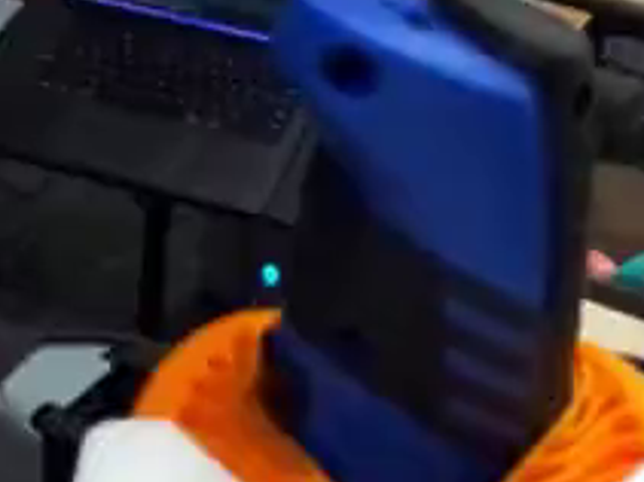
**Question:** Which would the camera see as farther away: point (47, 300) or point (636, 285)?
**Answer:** point (47, 300)

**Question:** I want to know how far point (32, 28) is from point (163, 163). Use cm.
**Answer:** 24.4 cm

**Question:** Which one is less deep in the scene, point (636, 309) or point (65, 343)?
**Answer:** point (65, 343)

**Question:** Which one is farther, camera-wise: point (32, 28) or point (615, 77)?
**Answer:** point (615, 77)

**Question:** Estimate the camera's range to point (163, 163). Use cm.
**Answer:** 107.1 cm

